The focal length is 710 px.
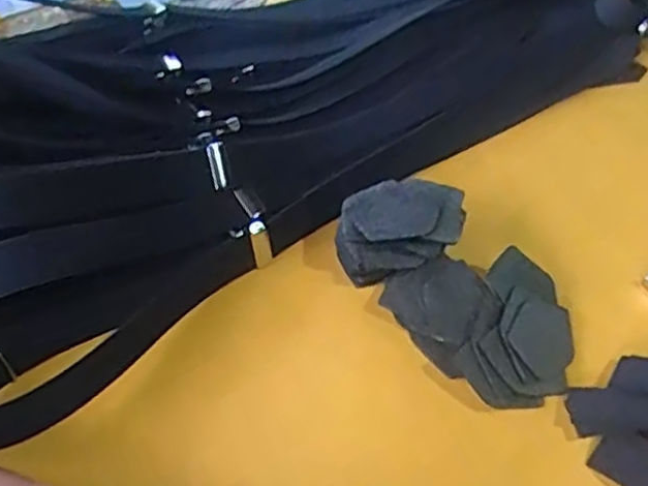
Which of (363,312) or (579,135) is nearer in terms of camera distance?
(363,312)

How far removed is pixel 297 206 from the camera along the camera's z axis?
1.374 ft

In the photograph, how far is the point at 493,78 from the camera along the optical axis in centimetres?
52.5

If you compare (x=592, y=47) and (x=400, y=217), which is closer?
(x=400, y=217)

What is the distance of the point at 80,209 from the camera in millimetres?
351

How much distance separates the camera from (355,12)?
1.894 feet

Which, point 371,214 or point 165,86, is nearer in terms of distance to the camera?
point 371,214

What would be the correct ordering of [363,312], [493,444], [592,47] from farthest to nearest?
[592,47], [363,312], [493,444]

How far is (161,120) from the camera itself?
1.408ft

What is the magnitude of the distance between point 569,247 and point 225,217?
0.685ft

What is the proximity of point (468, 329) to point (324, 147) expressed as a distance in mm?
152

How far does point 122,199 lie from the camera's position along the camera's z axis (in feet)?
1.215

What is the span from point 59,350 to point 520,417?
231 millimetres

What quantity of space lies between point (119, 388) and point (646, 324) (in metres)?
0.292

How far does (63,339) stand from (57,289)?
1.10 inches

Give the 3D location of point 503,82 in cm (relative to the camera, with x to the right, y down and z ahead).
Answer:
(13.2, -11.8, 52.5)

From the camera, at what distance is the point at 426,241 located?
0.381m

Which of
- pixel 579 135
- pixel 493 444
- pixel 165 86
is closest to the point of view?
pixel 493 444

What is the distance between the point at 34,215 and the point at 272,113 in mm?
181

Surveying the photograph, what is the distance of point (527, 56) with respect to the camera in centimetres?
55.0

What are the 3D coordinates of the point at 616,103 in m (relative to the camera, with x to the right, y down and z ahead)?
(0.223, -0.106, 0.544)

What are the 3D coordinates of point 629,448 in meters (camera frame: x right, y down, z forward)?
(0.146, 0.098, 0.343)

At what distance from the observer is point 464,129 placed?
49.4cm
